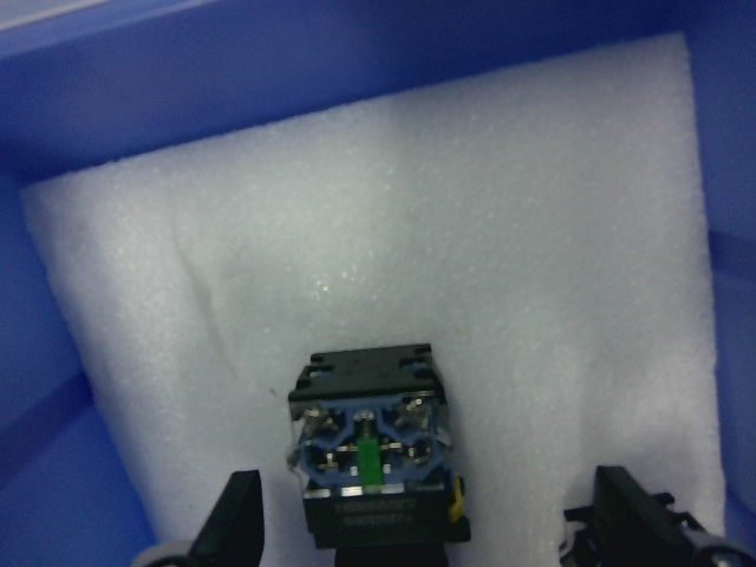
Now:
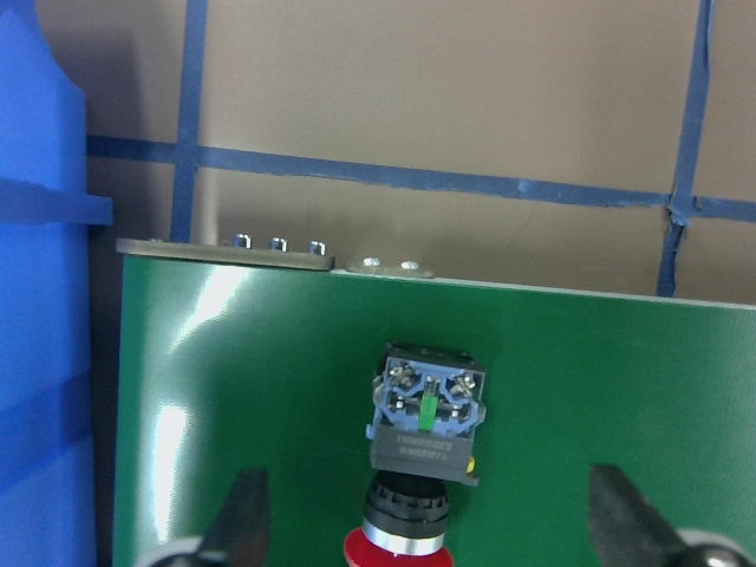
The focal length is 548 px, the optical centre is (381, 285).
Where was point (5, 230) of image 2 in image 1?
out of view
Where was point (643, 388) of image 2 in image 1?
out of view
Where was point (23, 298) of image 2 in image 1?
out of view
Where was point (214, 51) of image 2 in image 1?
out of view
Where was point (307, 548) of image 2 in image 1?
out of view
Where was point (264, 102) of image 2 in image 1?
out of view
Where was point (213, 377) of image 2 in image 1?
out of view
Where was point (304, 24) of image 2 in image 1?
out of view
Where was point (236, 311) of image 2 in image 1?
out of view
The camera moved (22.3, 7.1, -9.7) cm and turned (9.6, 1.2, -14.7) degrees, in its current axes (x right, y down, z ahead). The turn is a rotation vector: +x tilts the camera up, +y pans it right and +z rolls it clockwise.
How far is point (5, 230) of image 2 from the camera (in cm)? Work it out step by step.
In image 1: out of view, so can't triangulate
Depth by eye ~ 20.0 cm
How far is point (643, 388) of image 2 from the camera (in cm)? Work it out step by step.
In image 1: out of view, so can't triangulate
Depth by eye ~ 20.8 cm
